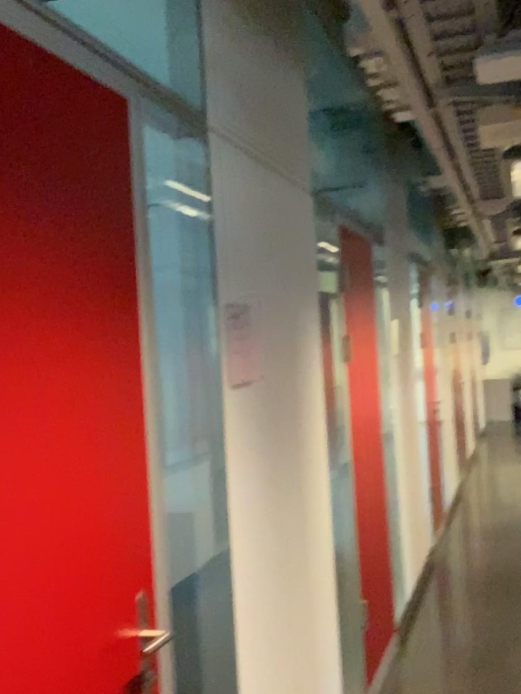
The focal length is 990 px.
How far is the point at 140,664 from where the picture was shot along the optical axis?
6.09 ft

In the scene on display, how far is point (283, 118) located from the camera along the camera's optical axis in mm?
3308

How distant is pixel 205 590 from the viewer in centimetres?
237

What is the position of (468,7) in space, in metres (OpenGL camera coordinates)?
(0.47, 0.76, -2.22)

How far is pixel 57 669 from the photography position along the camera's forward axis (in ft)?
5.11

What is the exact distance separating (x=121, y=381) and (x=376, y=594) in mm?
3146

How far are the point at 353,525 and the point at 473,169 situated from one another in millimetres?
1625

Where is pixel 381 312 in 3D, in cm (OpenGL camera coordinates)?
(59, 17, -488)

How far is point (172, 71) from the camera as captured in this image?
8.20ft

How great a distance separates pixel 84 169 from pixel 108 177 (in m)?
0.10

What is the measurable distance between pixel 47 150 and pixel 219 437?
1.03 m

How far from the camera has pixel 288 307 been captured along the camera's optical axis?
3.24m

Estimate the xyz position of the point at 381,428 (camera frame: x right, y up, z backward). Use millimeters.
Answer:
(577, -388, -4751)

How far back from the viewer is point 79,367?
1.69 meters

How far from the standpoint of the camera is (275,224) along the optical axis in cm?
312

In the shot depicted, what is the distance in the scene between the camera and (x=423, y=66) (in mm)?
2684
